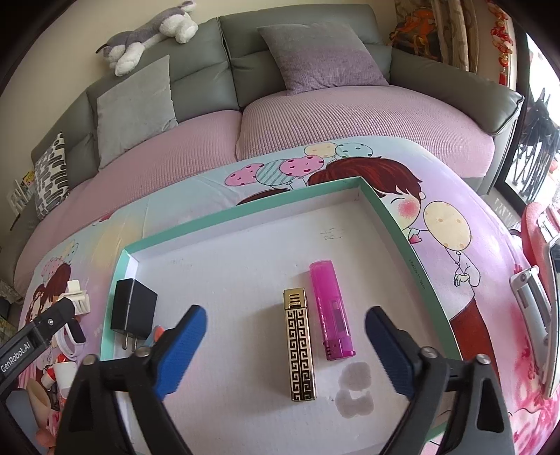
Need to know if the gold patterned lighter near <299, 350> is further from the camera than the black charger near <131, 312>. no
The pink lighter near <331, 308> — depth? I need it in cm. 15.2 cm
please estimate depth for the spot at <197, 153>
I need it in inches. 16.9 in
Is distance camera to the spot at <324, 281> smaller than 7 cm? no
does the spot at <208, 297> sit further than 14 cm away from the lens yes
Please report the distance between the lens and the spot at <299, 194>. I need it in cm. 20.9 cm
